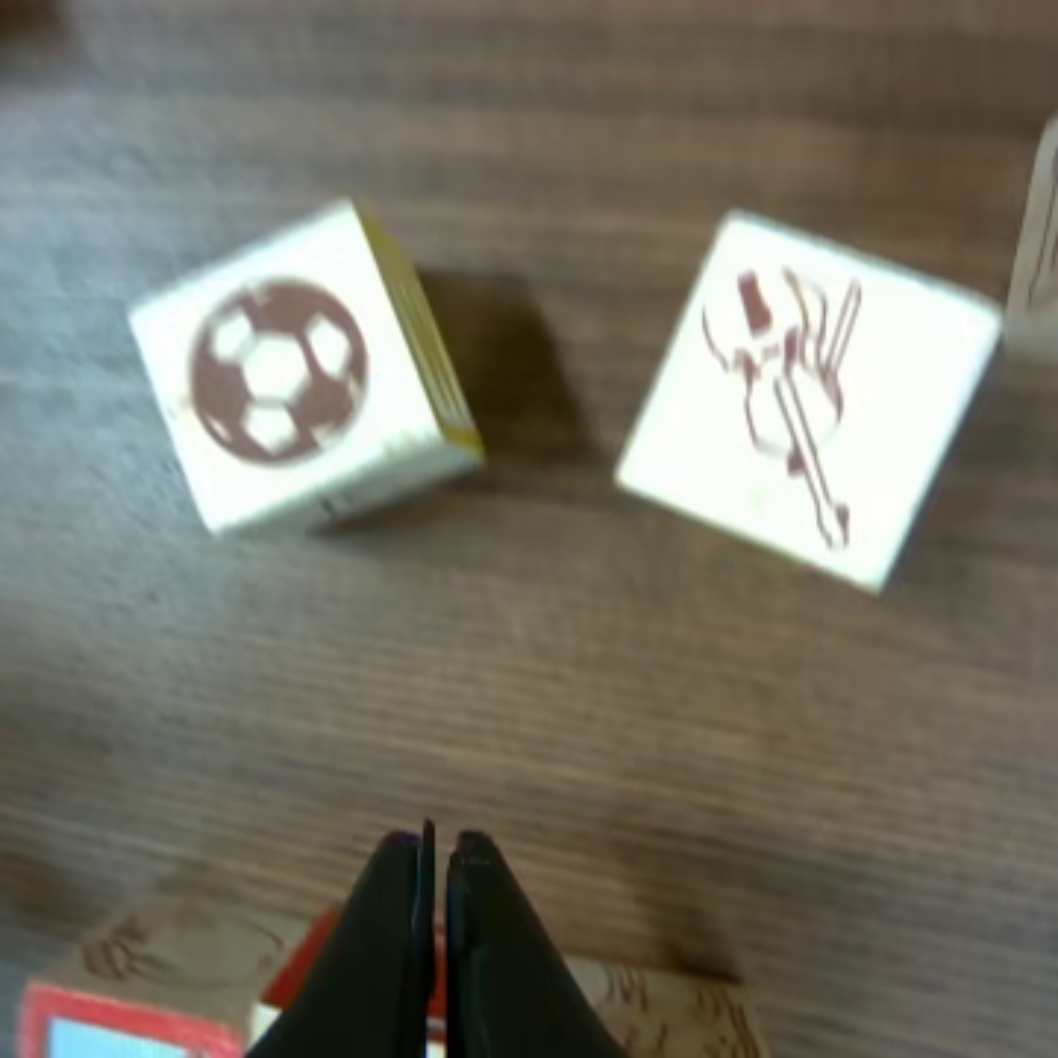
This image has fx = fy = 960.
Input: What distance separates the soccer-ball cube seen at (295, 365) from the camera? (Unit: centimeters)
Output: Depth: 10.7cm.
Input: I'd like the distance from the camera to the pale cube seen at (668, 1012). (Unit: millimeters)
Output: It's about 119mm away.
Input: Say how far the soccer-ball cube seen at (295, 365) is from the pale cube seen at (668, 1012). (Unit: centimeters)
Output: That's roughly 9.1cm.
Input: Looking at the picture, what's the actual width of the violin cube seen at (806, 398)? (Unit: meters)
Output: Close to 0.029m.
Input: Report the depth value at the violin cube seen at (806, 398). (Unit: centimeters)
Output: 9.6cm, roughly.
